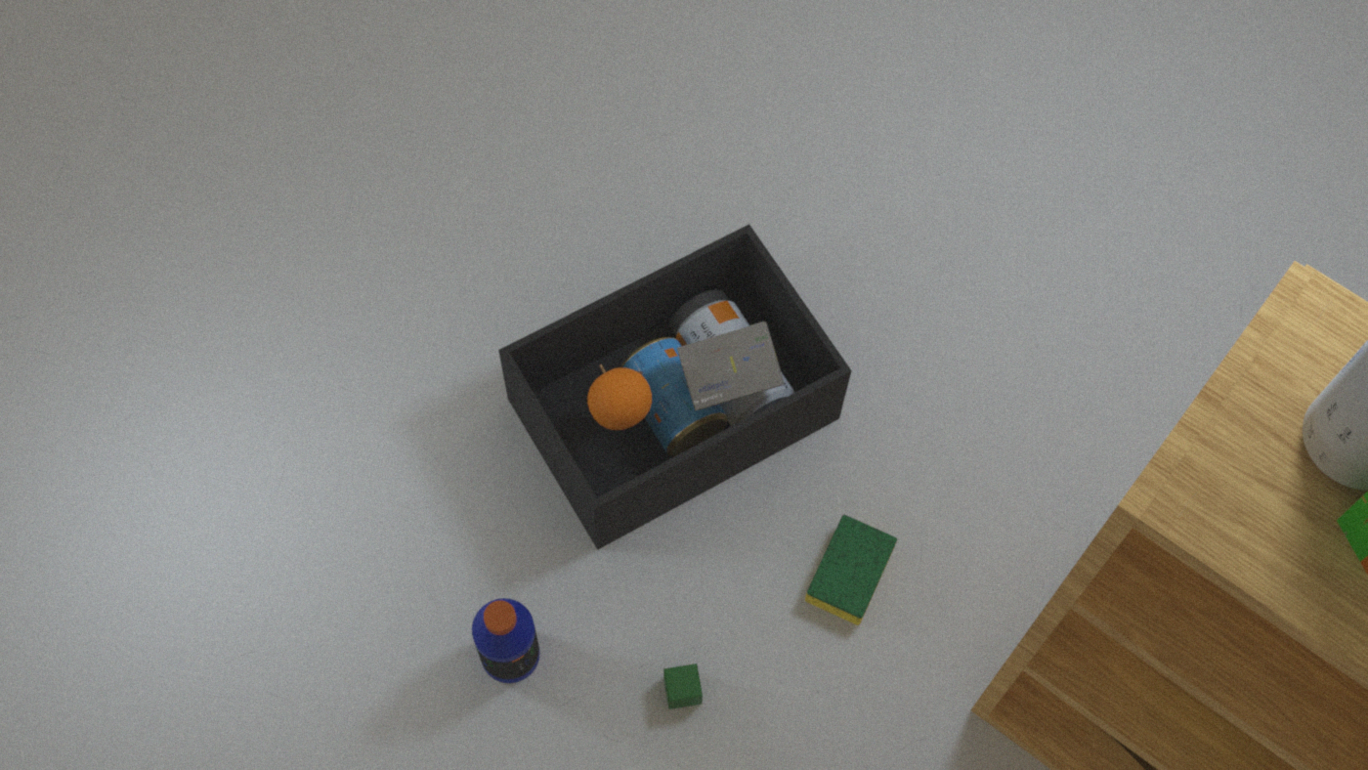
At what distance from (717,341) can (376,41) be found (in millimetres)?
636

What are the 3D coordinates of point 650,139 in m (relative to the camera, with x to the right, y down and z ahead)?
(-0.040, -0.289, 1.907)

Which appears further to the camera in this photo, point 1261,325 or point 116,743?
point 116,743

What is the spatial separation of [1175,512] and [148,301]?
46.35 inches

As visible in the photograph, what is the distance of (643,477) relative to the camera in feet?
5.23

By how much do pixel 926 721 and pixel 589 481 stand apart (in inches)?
16.79

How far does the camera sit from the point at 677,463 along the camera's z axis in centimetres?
160.1

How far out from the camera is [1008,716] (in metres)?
1.60

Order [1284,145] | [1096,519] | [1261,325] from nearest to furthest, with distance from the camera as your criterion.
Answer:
[1261,325]
[1096,519]
[1284,145]

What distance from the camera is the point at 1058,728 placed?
1.60 metres

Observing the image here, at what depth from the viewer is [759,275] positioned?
5.721 ft

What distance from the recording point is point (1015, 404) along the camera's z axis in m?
1.77

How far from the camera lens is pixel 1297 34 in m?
1.99

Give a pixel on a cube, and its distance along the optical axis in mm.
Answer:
(682, 686), 1593 mm

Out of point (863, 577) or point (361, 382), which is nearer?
point (863, 577)

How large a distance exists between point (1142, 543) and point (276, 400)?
93.7cm

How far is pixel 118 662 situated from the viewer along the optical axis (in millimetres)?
1627

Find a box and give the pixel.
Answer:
(730, 365)

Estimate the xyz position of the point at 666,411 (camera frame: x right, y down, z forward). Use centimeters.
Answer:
(-1.8, 2.8, 168.0)
